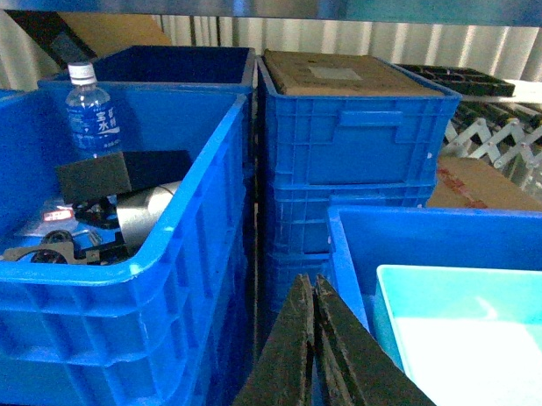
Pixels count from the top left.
Between pixel (263, 120) and pixel (231, 288), the one that lies farther from the camera is pixel (263, 120).
In camera coordinates, the tub at pixel (471, 334) has a depth of 51.9 cm.
As the crow flies, pixel (302, 279) to the tub at pixel (471, 334) is 54.3 cm.
Between pixel (302, 279) and pixel (288, 396), the one that comes first in depth is pixel (288, 396).
From the lens, pixel (76, 280) is about 18.7 cm away.
